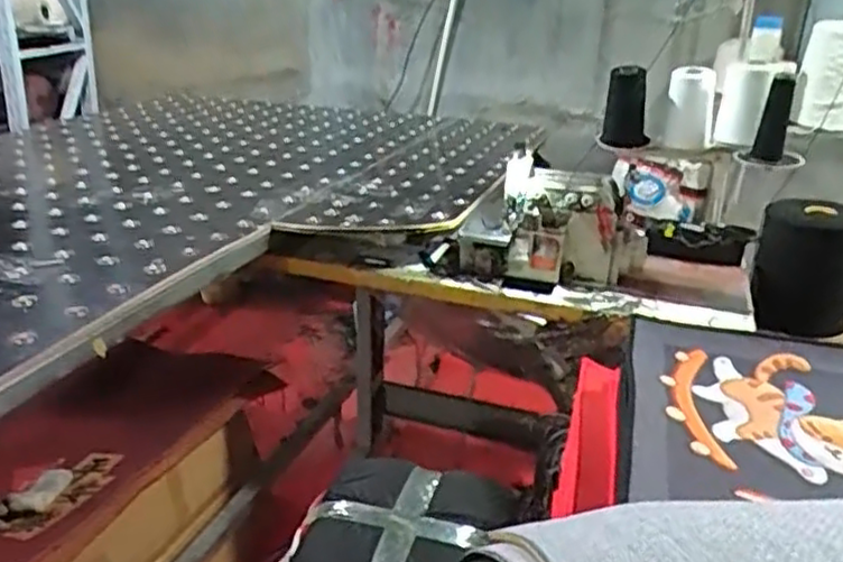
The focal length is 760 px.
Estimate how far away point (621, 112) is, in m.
1.66
